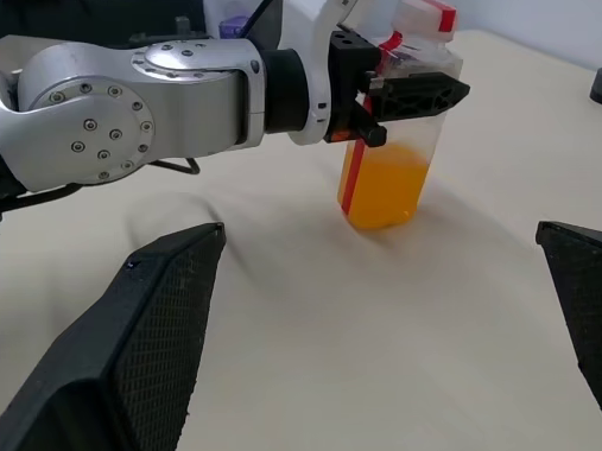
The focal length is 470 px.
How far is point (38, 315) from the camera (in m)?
0.296
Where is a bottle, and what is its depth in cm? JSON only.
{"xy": [416, 46], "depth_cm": 29.4}
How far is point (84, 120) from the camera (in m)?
0.215
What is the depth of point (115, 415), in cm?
5.9
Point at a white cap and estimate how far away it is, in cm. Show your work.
Position in the image: (439, 14)
Edges: (396, 11), (456, 23)
Size in the image = sqrt((456 - 396)**2 + (23 - 11)**2) = 61 px
Actual size ~ 3.8 cm
Distance from the camera = focal length * actual size / size in the image = 470 * 3.8 / 61 = 29.3 cm
